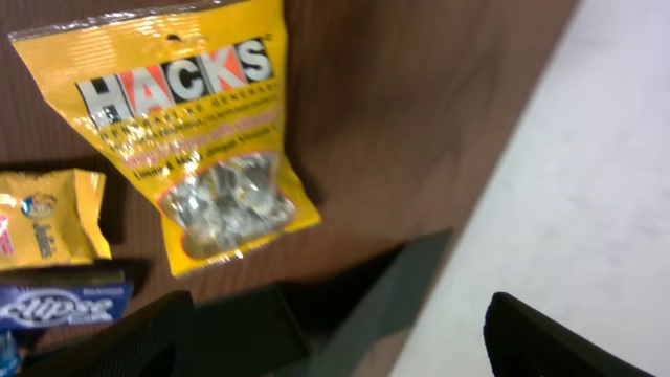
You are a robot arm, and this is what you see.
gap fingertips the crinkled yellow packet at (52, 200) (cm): 16.7
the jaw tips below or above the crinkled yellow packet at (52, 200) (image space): below
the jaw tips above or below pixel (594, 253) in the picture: below
